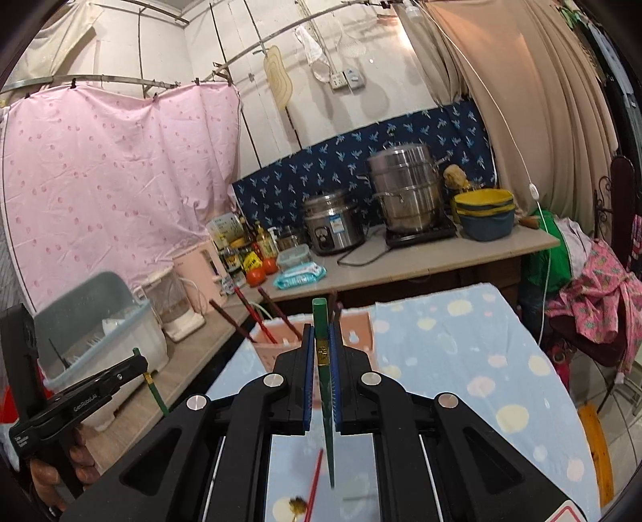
What is the distance between the camera and the surface at [343, 157]?
Answer:
116.7 centimetres
What depth would a depth sensor at the camera report for the surface at [234, 92]?
Answer:
117.6 centimetres
How far from the surface at [280, 261] is the surface at [234, 92]?
Answer:
112.7 centimetres
Estimate the camera's range to the surface at [238, 285].
Answer:
109.9 centimetres
Between the surface at [254, 98] and the surface at [238, 285], how far is it?
Answer:
113.0 centimetres
What's the depth of the surface at [478, 109] in this frame?
Answer:
83.5 centimetres
Estimate the camera's range to the surface at [254, 98].
Answer:
122.6 centimetres
